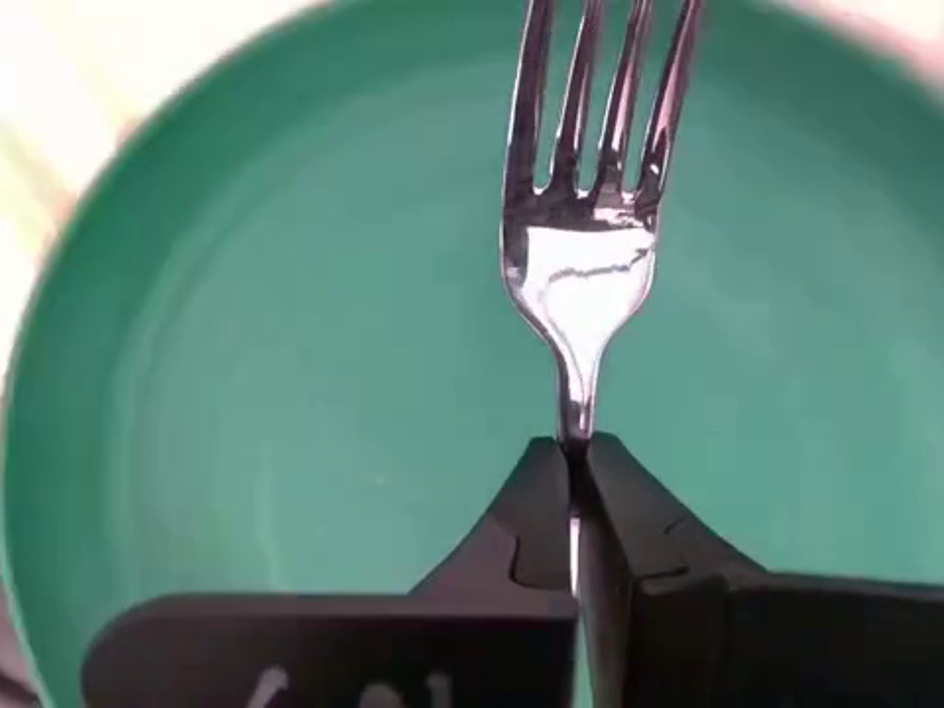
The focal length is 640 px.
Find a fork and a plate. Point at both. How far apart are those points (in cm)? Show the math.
Fork: pixel (579, 233), depth ≈ 10.7 cm
Plate: pixel (282, 400), depth ≈ 17.8 cm
Difference across the image ≈ 8.0 cm
Depth difference = 17.8 − 10.7 = 7.1 cm
Distance = √(difference across the image² + depth difference²) = √(8.0² + 7.1²) = 10.7 cm
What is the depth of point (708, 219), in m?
0.157
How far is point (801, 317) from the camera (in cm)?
15.8
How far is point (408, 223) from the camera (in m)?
0.166
